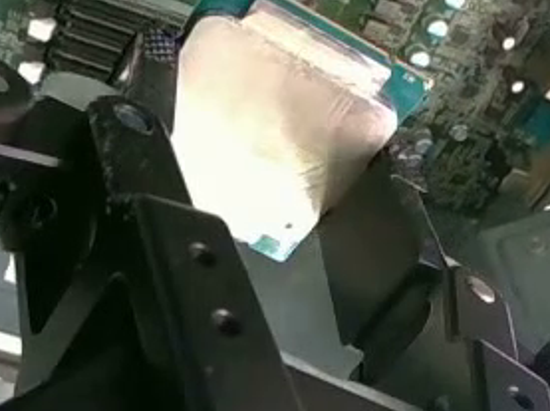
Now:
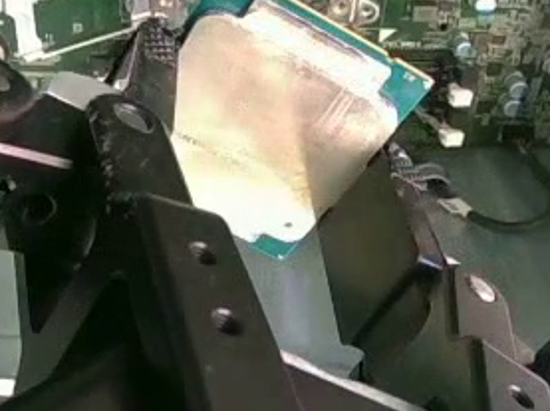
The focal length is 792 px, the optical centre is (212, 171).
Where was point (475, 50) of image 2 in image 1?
hidden
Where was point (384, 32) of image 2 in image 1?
hidden
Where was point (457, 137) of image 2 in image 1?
hidden
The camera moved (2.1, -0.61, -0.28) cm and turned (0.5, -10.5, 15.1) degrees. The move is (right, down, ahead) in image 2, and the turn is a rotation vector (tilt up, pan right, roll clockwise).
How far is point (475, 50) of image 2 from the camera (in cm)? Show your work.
Same point in image 1: hidden, so can't triangulate
Depth ≈ 32.8 cm
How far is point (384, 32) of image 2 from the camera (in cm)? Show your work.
Same point in image 1: hidden, so can't triangulate
Depth ≈ 32.6 cm
